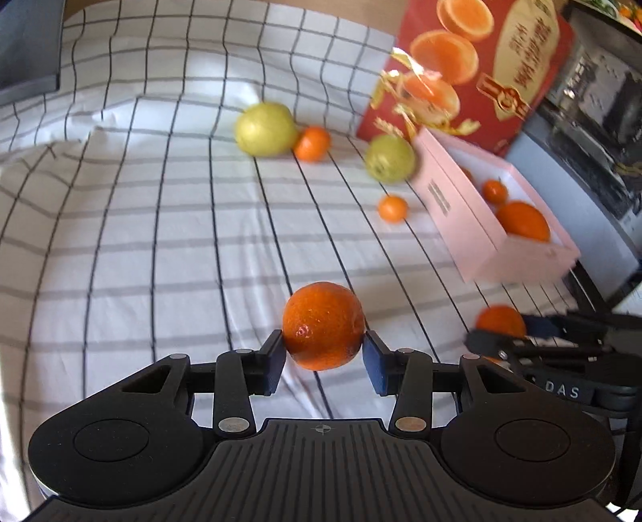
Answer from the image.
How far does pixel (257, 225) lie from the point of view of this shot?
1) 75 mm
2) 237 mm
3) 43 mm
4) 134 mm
2)
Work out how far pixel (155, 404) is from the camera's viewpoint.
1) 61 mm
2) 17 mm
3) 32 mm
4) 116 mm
1)
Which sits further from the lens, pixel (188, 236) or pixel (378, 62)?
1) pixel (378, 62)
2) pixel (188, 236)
1)
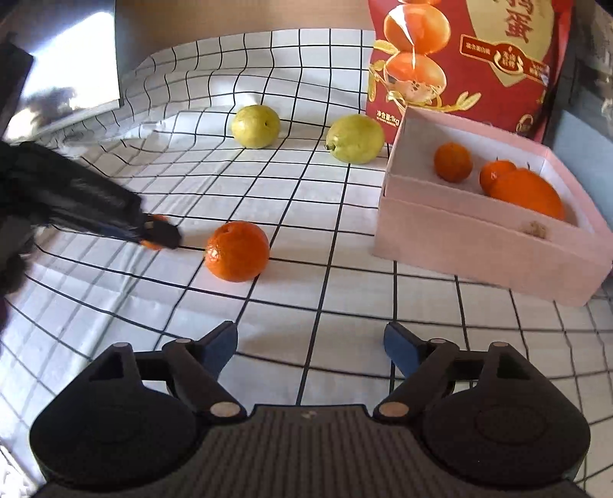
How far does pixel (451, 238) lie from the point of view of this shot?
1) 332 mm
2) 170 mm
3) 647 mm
2)
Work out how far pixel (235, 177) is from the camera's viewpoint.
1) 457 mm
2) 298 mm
2)
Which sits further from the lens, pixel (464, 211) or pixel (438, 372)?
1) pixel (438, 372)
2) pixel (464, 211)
2)
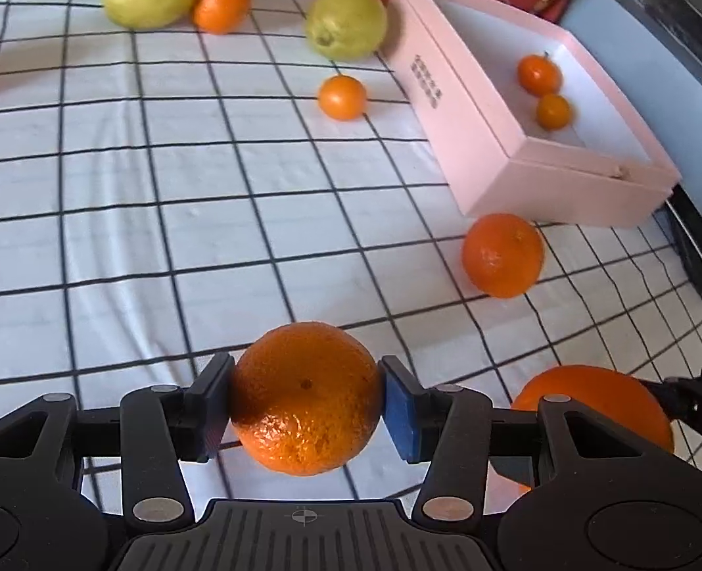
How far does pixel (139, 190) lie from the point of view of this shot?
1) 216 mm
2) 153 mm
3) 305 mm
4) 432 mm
1)
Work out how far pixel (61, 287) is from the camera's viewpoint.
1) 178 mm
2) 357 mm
1)
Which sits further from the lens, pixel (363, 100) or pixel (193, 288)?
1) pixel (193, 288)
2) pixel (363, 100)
2)
